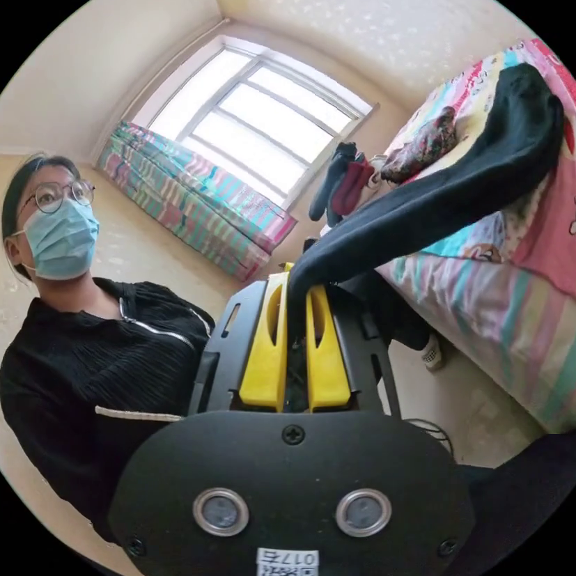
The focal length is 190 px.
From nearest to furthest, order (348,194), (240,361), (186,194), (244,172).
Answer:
(240,361), (348,194), (186,194), (244,172)

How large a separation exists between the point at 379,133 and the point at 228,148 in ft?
4.677

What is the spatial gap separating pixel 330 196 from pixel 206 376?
792 mm

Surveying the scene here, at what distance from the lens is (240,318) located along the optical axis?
0.088m

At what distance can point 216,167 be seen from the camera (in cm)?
134.3

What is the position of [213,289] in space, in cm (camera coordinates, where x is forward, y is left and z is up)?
(131.5, 52.6, -1.1)

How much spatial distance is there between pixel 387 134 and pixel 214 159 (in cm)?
164.9

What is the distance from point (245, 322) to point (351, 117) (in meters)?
2.325

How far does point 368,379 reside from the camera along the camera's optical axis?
0.063m

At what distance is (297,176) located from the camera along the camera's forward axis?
5.429ft

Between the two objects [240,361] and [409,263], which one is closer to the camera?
[240,361]

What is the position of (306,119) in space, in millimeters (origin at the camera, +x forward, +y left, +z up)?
(1476, -175, 1648)

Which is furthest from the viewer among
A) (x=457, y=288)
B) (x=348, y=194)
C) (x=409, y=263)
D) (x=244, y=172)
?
(x=244, y=172)

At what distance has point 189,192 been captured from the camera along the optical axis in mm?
1281

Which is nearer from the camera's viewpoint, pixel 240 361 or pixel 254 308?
pixel 240 361

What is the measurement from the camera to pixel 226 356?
7.2 cm

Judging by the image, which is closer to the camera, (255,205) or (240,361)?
(240,361)

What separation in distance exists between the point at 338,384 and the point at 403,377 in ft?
3.344

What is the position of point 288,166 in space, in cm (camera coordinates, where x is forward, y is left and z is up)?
(161.9, 0.5, 114.2)

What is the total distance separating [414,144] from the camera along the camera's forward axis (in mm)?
474

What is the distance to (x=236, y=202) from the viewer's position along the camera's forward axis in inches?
55.63

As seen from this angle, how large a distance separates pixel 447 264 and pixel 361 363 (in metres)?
0.296

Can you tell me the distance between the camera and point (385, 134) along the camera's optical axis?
1.308 m
